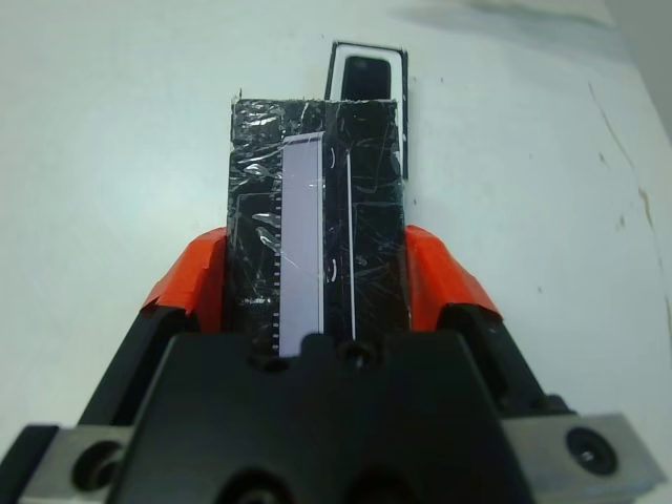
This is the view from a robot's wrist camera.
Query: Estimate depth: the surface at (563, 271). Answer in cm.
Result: 16.4
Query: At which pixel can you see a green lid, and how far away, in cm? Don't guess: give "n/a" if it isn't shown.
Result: n/a
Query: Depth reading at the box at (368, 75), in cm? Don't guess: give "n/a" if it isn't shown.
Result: 18.8
